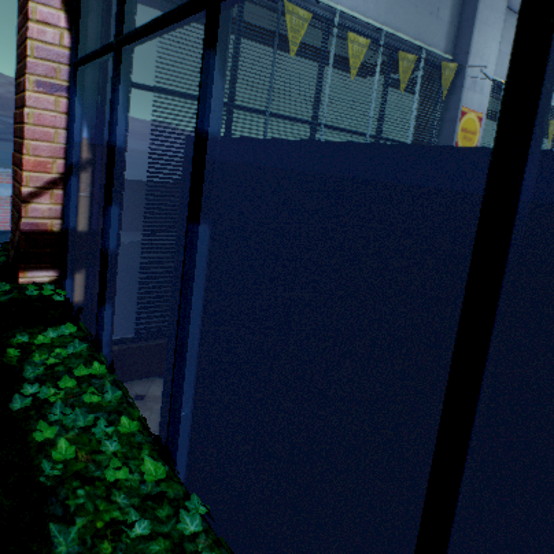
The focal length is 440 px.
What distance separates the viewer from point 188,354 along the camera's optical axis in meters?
1.70

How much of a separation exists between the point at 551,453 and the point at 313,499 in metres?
0.98

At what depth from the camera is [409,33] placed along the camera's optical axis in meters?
5.20

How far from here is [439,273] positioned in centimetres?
124

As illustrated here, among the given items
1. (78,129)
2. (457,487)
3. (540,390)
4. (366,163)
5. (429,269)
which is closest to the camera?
(457,487)

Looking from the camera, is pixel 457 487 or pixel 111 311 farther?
pixel 111 311

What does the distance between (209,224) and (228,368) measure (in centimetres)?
92

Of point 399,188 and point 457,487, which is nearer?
point 457,487

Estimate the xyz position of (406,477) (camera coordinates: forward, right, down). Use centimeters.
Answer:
(139, 40, 60)

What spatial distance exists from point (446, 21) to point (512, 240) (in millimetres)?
6200

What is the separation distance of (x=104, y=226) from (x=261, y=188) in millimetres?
1037

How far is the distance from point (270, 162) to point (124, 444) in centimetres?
126

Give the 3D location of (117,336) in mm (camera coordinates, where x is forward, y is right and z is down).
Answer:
(4407, -1547, 557)

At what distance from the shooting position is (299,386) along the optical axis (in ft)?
5.89

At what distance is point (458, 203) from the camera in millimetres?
1174

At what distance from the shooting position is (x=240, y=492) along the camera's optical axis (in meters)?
2.21

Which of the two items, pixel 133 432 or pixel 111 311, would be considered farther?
pixel 111 311

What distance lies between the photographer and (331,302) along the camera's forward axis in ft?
5.30

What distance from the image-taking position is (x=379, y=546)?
150 centimetres

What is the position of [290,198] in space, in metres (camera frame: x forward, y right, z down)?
(1.78, 0.06, -0.33)

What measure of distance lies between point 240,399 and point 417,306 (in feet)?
3.79

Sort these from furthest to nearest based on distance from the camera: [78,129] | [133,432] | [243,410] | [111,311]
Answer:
[78,129] → [111,311] → [243,410] → [133,432]

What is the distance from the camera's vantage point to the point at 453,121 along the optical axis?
5840 mm
